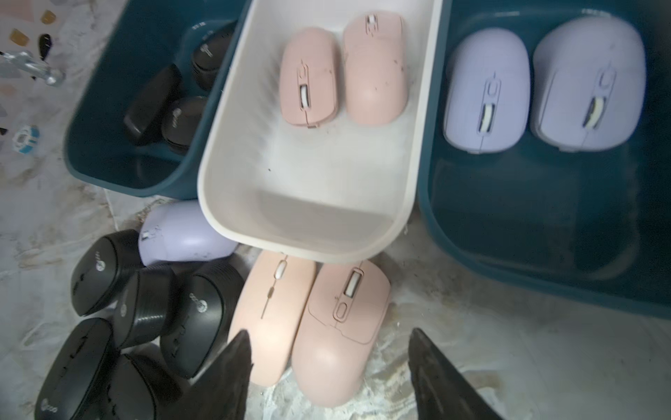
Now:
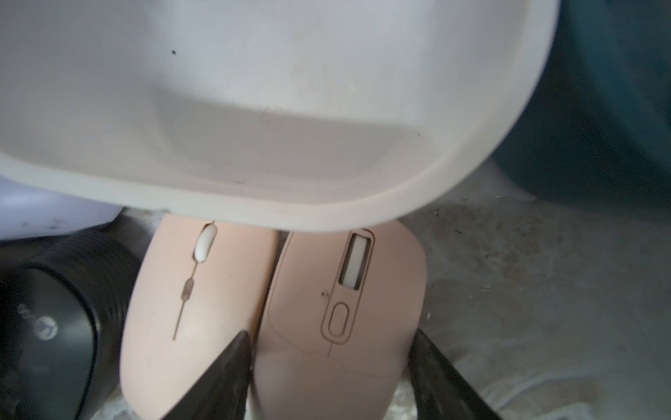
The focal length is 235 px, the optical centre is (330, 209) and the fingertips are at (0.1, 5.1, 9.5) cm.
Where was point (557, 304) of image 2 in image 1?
[473, 323]
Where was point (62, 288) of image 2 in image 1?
[211, 286]
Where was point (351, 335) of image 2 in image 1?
[347, 318]
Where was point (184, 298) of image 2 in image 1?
[268, 297]
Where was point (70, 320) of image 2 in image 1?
[213, 302]
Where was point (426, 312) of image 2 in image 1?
[396, 320]
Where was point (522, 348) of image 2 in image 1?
[453, 348]
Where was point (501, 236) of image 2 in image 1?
[440, 279]
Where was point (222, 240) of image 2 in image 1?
[289, 269]
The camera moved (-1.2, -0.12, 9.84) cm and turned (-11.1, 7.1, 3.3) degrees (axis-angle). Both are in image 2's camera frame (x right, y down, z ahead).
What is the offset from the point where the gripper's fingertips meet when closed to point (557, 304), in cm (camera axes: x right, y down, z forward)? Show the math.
Same point in image 1: (473, 323)
Lens distortion: small
Without the rotation = (473, 323) rotated by (11.1, -7.1, -3.3) degrees = (432, 259)
Disparity in x = 432 - 557 = -125 px
Pixels from centre = 432 - 330 = 102 px
Depth = (focal length * move right - pixels from centre * move ahead) / disparity = (235 * (-1.2) - 102 * 9.84) / (-125) = (-282 - 1003.68) / (-125) = -1285.68 / (-125) = 10.3 cm
Right of the camera ~ 10.0 cm
Down from the camera ~ 3.9 cm
From the fingertips = (right, down, depth) - fingertips = (10.0, 3.9, 10.3) - (0.1, 5.1, 9.5) = (9.9, -1.2, 0.8) cm
If I closed now, would that point be between the fingertips? no
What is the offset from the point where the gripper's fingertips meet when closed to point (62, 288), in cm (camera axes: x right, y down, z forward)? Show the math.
Same point in image 1: (211, 286)
Lens distortion: small
Without the rotation = (211, 286) rotated by (11.1, -7.1, -3.3) degrees = (182, 249)
Disparity in x = 182 - 62 = 120 px
Pixels from centre = 182 - 330 = -148 px
Depth = (focal length * move right - pixels from centre * move ahead) / disparity = (235 * (-1.2) - (-148) * 9.84) / 120 = (-282 - (-1456.32)) / 120 = 1174.32 / 120 = 9.8 cm
Right of the camera ~ -11.2 cm
Down from the camera ~ 3.1 cm
From the fingertips = (right, down, depth) - fingertips = (-11.2, 3.1, 9.8) - (0.1, 5.1, 9.5) = (-11.3, -2.0, 0.3) cm
If I closed now, would that point be between the fingertips? no
